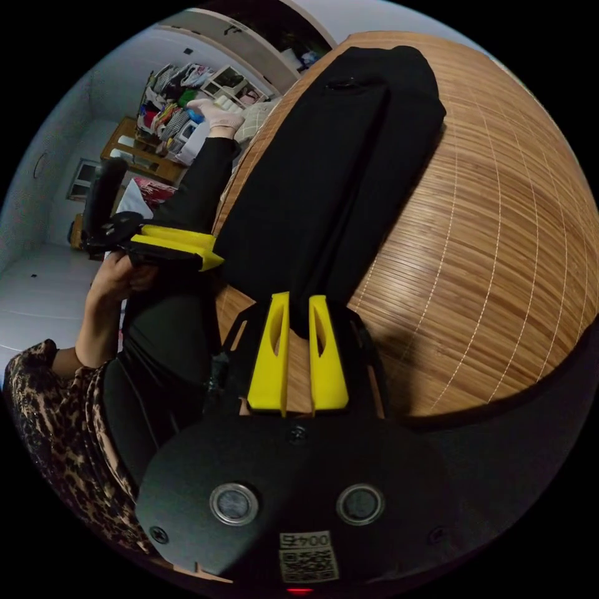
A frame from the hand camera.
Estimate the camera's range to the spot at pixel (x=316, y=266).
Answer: 177 mm.
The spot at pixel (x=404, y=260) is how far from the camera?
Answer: 160 mm.
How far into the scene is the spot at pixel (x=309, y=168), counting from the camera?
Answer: 167 mm.
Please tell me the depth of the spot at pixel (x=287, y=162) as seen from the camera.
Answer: 183 mm.
